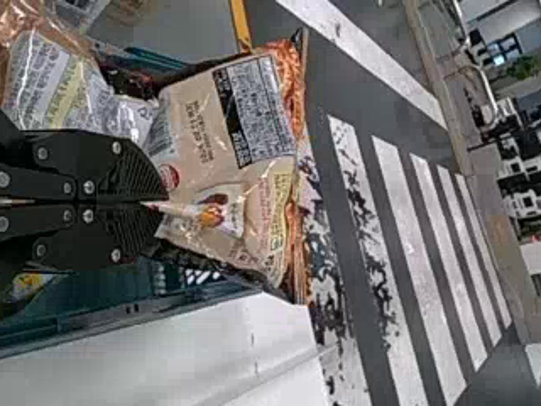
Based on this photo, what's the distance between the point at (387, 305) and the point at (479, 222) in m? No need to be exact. 3.9 m
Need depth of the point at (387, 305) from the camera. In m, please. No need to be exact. 2.5 m
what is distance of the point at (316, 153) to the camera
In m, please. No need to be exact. 2.4 m
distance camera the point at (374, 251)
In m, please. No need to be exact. 2.6 m
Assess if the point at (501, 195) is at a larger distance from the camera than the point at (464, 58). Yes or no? yes
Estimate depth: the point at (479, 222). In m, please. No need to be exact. 5.5 m
